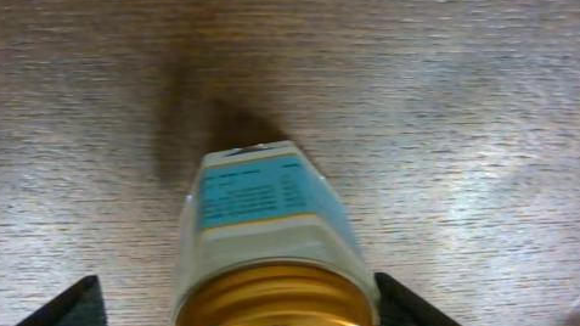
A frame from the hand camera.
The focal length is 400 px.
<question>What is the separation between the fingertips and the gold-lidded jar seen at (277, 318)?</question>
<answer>3.6 centimeters</answer>
